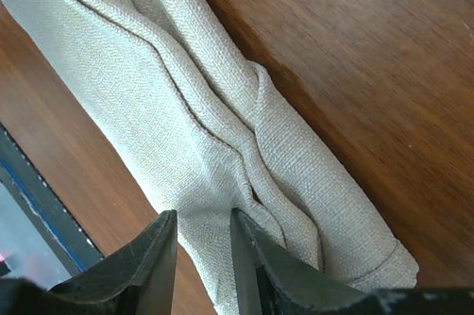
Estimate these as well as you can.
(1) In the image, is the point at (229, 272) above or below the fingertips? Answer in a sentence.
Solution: The point at (229, 272) appears below the fingertips in the image.
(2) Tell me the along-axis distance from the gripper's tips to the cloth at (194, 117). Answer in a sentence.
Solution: Only counting the approach direction, the cloth at (194, 117) is forward of the fingertip plane by 11mm.
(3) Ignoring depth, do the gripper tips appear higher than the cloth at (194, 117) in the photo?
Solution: No.
